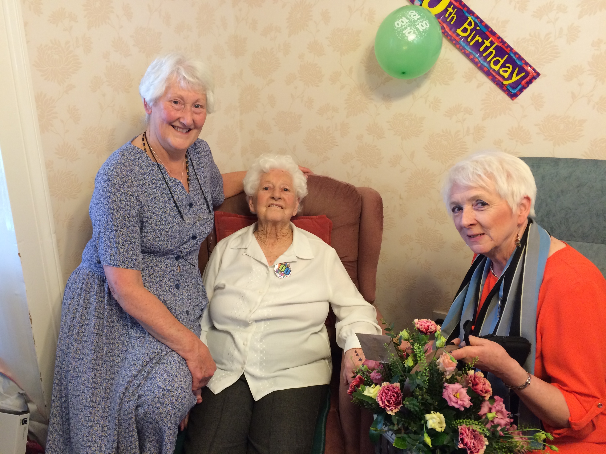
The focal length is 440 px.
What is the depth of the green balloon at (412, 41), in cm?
184.2
